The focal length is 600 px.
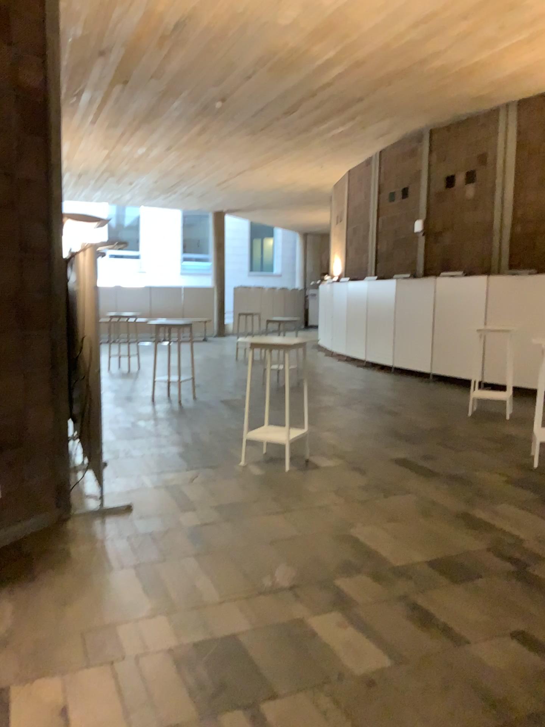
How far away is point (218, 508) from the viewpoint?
14.5 feet

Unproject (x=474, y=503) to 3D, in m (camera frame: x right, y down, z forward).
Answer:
(1.54, 1.11, 4.57)

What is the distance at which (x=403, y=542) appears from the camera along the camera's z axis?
385cm

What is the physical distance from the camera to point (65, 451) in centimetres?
434

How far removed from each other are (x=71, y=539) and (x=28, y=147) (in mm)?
2513

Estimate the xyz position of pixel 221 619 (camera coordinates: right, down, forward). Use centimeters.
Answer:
(-24, 128, 292)

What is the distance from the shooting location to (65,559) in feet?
11.6

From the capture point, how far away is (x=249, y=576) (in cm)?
336

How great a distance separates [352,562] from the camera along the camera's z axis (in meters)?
3.55

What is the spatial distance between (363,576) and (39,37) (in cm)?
383

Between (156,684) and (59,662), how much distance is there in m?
0.46

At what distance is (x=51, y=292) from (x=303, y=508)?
7.71 feet

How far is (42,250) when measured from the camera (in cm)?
398

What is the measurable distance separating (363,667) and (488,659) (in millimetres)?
556

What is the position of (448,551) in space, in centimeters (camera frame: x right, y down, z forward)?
(109, 121, 372)

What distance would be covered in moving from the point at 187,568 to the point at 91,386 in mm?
1695

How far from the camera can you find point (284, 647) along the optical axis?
106 inches

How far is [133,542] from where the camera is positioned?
149 inches
